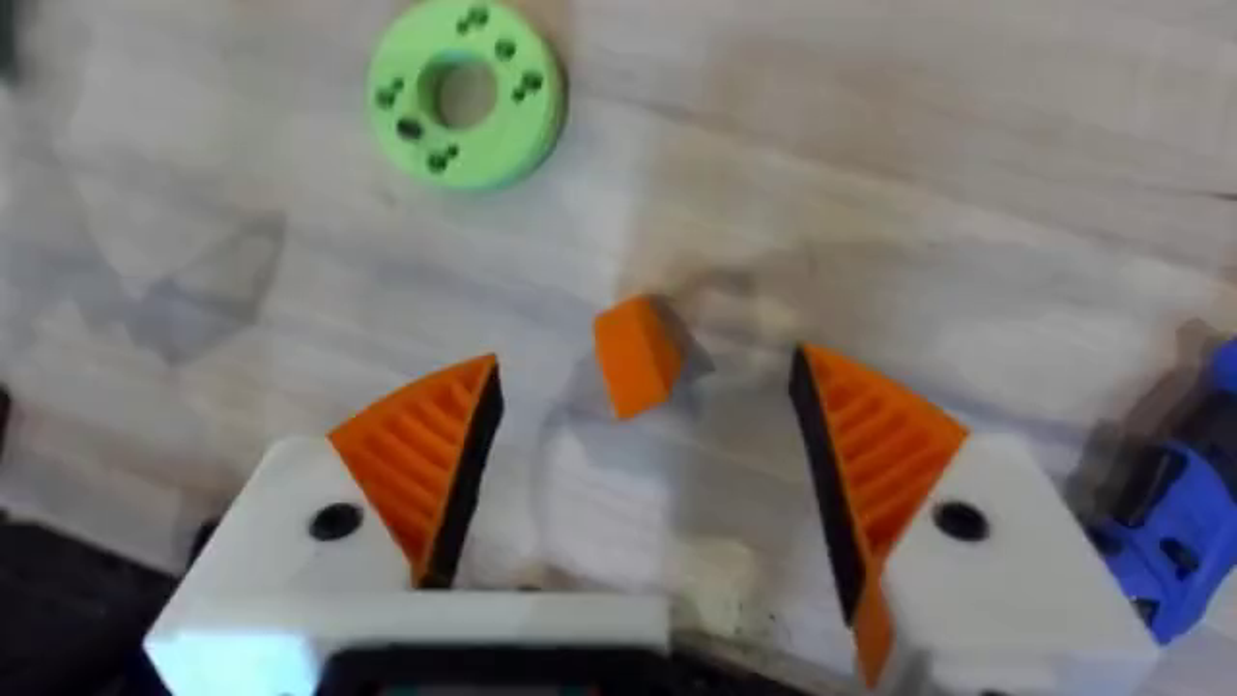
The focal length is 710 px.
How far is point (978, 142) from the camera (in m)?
0.308
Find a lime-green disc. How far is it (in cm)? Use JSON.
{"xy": [449, 35], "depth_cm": 31.6}
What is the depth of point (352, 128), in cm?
34.5
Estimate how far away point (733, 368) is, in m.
0.331
